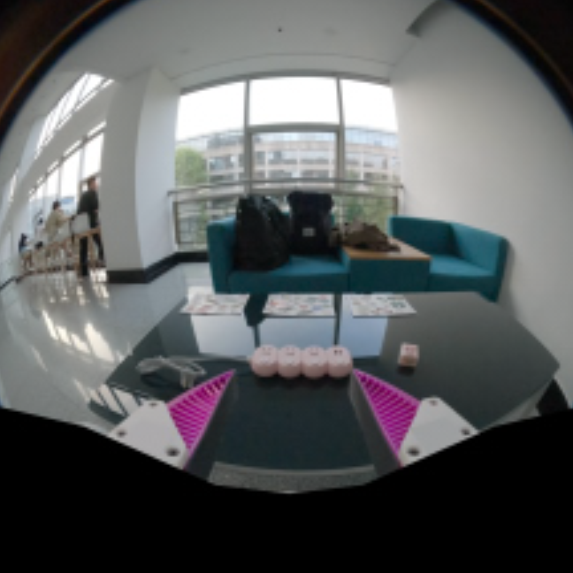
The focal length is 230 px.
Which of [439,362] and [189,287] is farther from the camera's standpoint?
[189,287]

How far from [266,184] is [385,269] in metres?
2.507

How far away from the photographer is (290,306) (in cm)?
71.3

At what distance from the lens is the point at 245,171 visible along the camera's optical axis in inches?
117.90

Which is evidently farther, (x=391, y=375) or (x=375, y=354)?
(x=375, y=354)

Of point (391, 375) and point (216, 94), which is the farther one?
point (216, 94)

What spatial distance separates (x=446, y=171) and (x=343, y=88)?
213.5 cm

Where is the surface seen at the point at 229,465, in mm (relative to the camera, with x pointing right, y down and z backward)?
(-79, 247, -238)

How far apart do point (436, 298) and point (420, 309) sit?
13.4 centimetres

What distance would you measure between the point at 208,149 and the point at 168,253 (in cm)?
166.5

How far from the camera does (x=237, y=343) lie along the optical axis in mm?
532

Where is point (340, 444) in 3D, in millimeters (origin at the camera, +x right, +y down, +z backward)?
(78, 230, -272)

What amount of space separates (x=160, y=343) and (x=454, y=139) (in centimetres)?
245.3

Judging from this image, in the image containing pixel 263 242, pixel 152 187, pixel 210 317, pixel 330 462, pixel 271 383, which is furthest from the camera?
pixel 152 187

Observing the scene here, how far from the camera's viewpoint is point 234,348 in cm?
51.2

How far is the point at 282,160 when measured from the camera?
2.942 m

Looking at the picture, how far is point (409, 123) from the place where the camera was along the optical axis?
6.835 ft

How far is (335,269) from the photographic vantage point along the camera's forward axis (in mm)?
1167

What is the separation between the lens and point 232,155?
2.923 m

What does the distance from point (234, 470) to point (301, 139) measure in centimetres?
349.2

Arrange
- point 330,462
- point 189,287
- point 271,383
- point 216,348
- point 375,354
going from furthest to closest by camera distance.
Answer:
point 189,287
point 216,348
point 375,354
point 271,383
point 330,462

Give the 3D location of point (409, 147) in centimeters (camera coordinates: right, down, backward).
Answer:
(159.2, -179.9, -227.3)

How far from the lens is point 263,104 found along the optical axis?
8.593 feet
